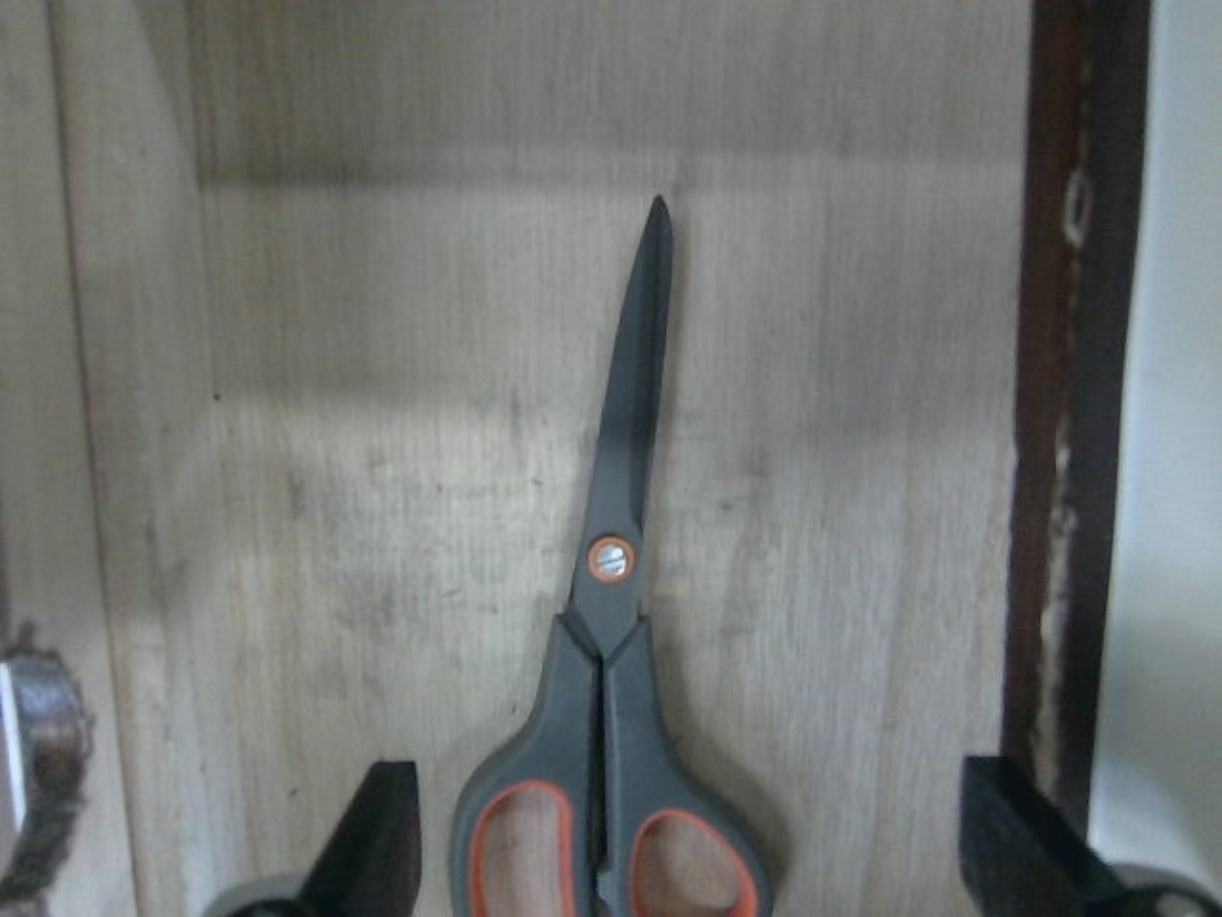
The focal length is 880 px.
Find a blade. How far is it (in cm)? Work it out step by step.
Pixel: (604, 606)
Endpoints: (599, 648), (645, 224)
Size in pixels = sqrt((645 - 599)**2 + (648 - 224)**2) = 426 px
True size ~ 9.7 cm
Depth = focal length * true size / size in pixels = 880 * 9.7 / 426 = 20.0 cm
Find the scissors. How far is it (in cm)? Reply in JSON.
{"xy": [592, 746], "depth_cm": 20.8}
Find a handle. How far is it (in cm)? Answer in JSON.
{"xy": [548, 755], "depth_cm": 20.6}
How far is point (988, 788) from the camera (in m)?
0.135
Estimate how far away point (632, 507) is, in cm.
20.1
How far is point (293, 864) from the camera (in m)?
0.213
